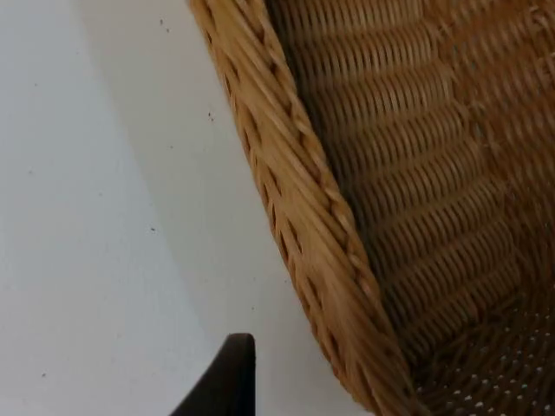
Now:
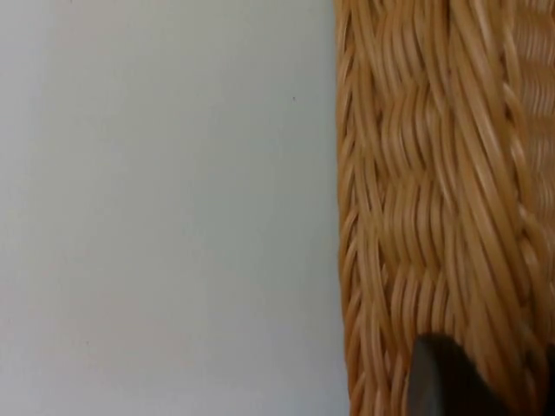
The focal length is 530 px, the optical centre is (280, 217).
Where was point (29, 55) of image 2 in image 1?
out of view
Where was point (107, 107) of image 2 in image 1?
out of view
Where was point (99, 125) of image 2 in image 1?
out of view
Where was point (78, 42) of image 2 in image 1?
out of view
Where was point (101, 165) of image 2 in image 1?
out of view
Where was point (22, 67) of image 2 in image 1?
out of view
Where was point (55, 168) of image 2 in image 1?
out of view
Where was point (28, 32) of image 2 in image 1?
out of view
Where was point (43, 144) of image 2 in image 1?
out of view
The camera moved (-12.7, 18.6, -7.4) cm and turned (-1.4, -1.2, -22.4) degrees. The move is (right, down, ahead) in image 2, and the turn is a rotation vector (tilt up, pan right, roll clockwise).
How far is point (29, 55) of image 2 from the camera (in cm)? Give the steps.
Match in image 1: out of view, so can't triangulate
Estimated depth ≈ 18.7 cm
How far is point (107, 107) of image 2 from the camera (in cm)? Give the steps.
Match in image 1: out of view, so can't triangulate
Estimated depth ≈ 20.1 cm
